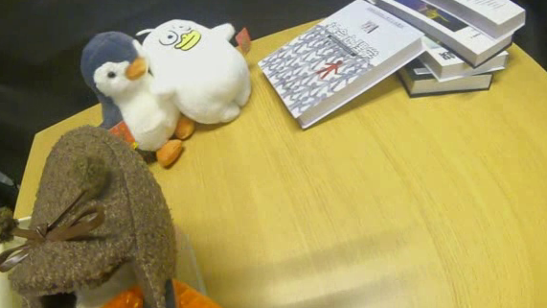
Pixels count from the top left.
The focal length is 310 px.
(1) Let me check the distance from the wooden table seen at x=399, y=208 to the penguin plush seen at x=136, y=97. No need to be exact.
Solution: Somewhere around 39 centimeters.
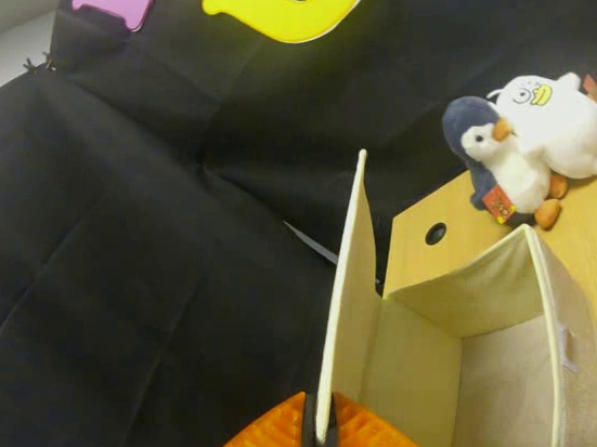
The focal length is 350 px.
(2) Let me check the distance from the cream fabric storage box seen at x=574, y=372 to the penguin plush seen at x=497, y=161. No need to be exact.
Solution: Somewhere around 34 centimeters.
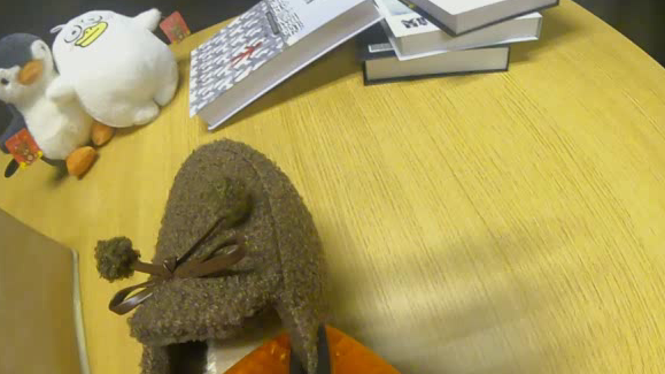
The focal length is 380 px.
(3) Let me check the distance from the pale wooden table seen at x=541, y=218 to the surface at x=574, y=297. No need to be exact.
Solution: Somewhere around 8 centimeters.
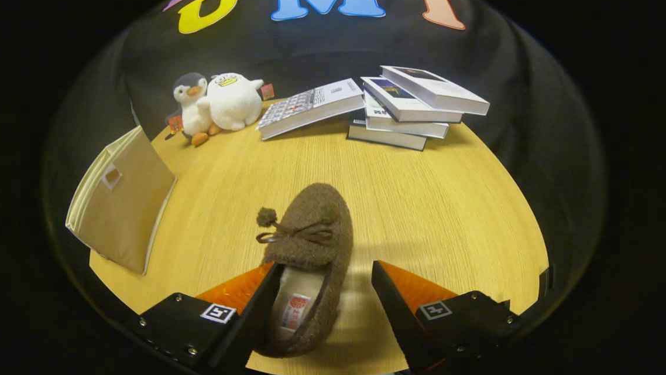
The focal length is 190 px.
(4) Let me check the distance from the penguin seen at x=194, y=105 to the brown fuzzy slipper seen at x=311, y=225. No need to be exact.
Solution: Somewhere around 49 centimeters.
